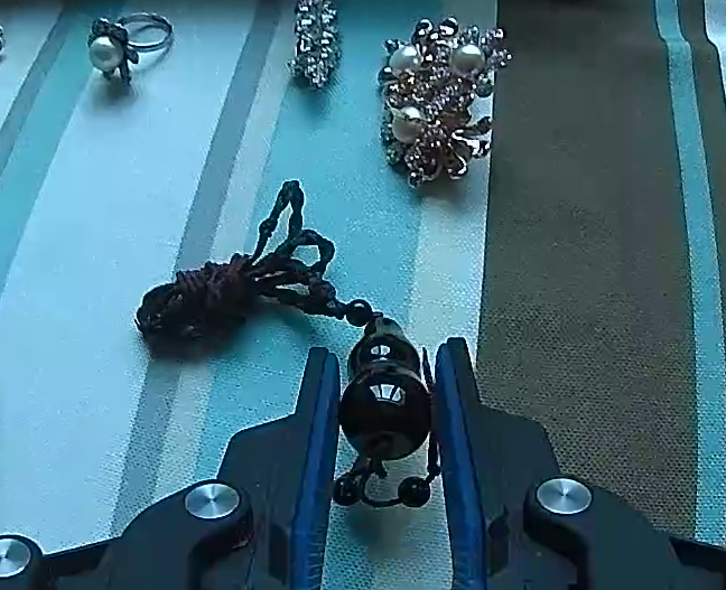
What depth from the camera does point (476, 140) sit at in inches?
6.36

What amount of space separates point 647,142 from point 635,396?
0.227 feet

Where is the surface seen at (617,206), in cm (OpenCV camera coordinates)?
(6.3, -2.1, 16.2)

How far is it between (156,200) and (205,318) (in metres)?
0.041

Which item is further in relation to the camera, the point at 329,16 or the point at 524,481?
the point at 329,16

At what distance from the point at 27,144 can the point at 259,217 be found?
0.270 feet

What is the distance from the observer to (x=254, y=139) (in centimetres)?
18.0

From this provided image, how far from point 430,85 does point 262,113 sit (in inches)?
1.90

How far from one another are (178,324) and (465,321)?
65 mm

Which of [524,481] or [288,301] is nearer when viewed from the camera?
[524,481]

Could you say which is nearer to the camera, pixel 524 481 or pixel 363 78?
pixel 524 481

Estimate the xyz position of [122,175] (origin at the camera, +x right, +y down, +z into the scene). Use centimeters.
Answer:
(-6.7, -3.2, 18.0)

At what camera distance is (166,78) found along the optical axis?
19.2 cm

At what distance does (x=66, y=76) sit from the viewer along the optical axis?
0.647ft

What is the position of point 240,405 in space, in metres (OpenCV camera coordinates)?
(-0.027, 0.025, 0.152)

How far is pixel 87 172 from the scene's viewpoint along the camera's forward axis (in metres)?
0.181

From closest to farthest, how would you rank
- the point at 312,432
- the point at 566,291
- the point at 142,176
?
the point at 312,432 → the point at 566,291 → the point at 142,176

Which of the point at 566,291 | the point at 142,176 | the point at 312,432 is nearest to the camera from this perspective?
the point at 312,432

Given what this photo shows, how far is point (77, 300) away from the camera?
0.166m

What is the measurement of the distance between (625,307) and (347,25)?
11.5cm

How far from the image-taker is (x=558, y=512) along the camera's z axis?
0.259 ft

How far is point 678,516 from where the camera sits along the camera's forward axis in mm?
131

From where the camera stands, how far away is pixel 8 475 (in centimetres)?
14.8
